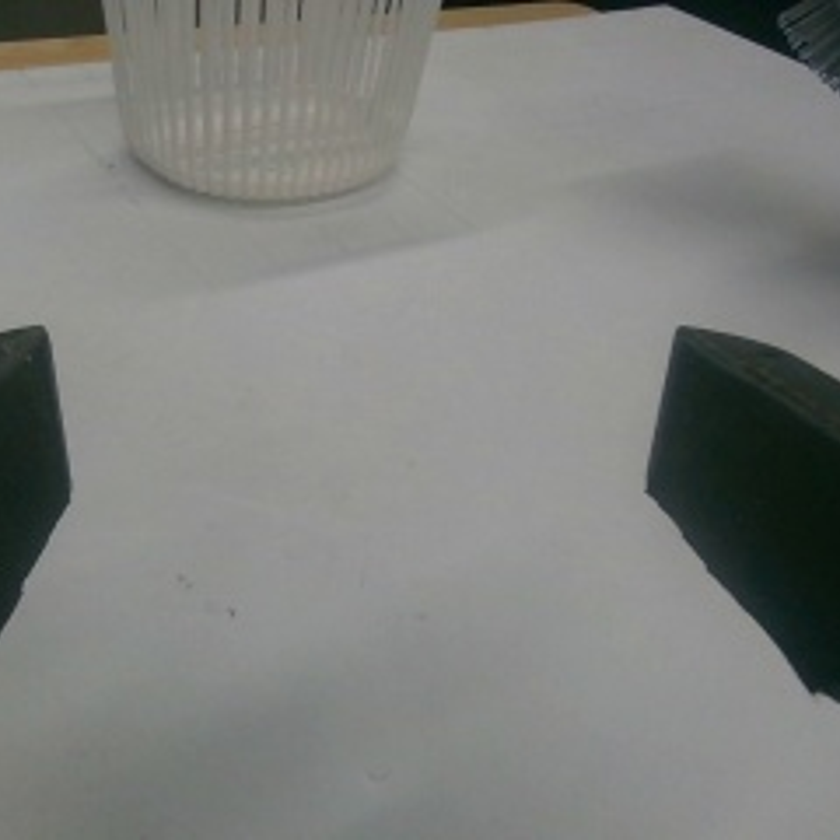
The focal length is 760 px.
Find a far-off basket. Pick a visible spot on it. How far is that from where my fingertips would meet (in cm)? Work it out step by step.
Where the fingertips would meet: at (356, 387), depth ≈ 10.8 cm
Far-off basket: at (267, 85), depth ≈ 27.4 cm
Forward = object depth - fingertip depth = 27.4 - 10.8 = 16.6 cm
Right of the fingertips ≈ -2.5 cm
Down from the fingertips ≈ -11.7 cm
Distance = √(forward² + right² + down²) = √(16.6² + (-2.5)² + (-11.7)²) = 20.5 cm
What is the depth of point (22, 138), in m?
0.33
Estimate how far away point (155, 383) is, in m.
0.23
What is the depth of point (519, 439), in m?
0.23
